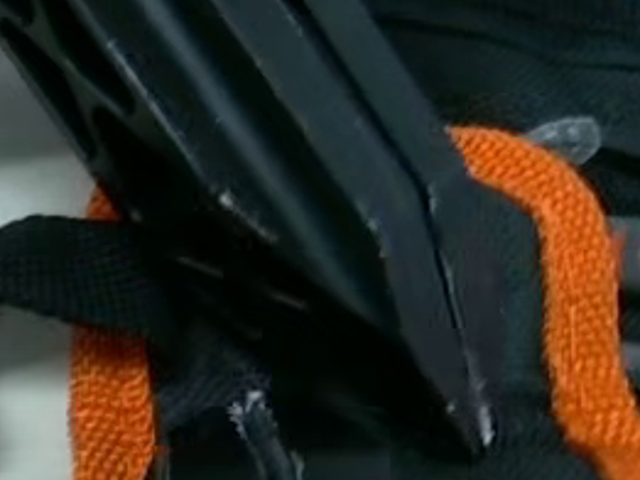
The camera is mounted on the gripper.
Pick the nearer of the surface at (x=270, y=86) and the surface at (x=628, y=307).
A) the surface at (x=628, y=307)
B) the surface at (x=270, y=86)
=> B
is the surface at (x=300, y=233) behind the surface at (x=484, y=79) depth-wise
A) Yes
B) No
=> B
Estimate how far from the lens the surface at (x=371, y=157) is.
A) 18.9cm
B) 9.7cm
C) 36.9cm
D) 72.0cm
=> B
